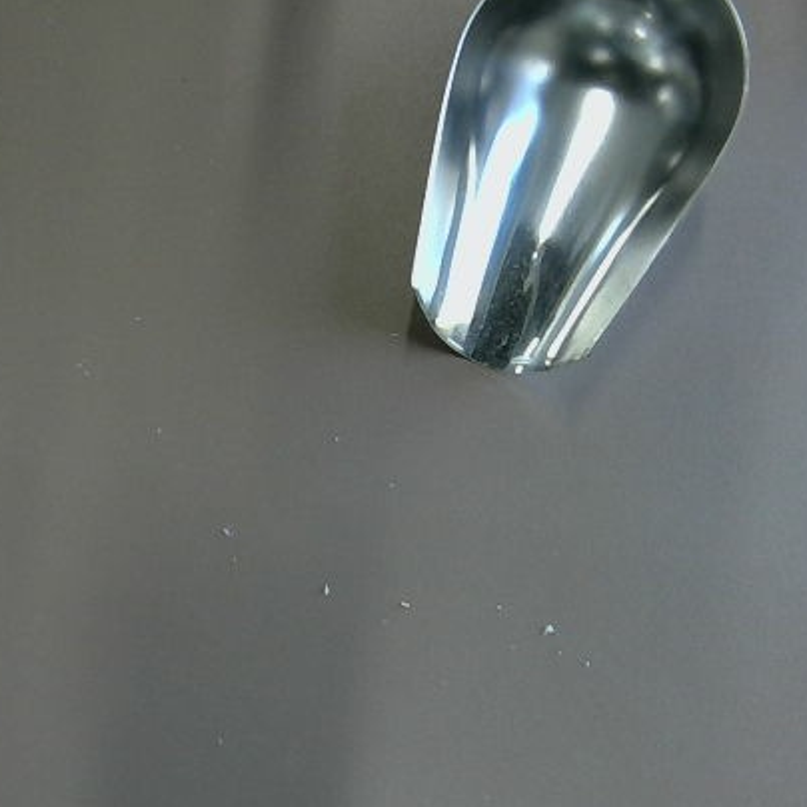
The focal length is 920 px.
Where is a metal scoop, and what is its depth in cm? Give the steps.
Location: (600, 72)
Endpoints: (447, 92), (684, 211)
Size in the image = sqrt((684 - 447)^2 + (211 - 92)^2) = 265 px
Physical size: about 9.1 cm
Distance = focal length * physical size / size in the image = 920 * 9.1 / 265 = 31.6 cm
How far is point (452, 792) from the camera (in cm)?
32.5
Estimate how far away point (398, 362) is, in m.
0.34
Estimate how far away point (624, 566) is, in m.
0.33
